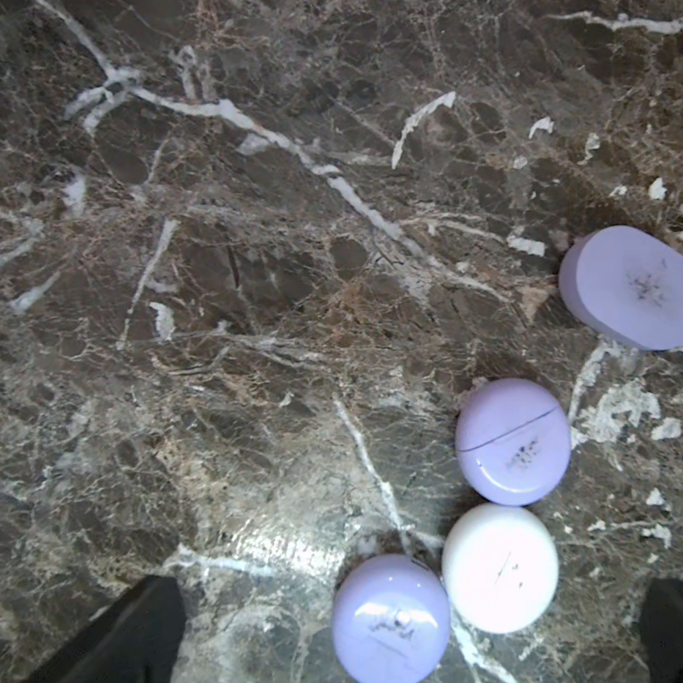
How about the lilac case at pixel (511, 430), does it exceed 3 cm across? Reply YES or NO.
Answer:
YES
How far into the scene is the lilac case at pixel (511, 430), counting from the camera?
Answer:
7.9 in
